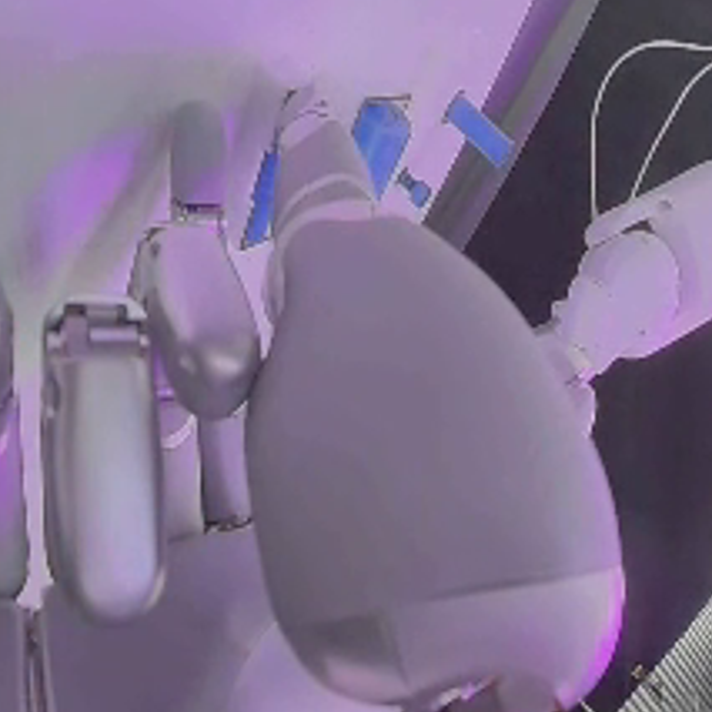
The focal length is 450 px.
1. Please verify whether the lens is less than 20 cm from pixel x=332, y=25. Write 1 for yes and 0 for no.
1
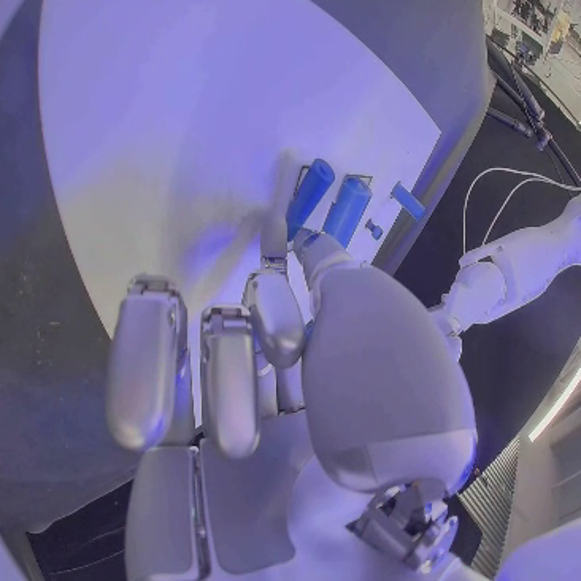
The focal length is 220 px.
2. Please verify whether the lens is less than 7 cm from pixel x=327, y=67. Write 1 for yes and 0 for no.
0
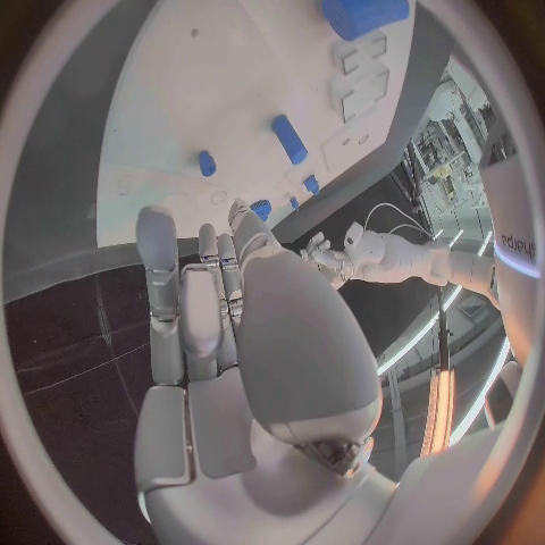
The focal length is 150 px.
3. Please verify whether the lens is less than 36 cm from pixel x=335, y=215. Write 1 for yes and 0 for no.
0
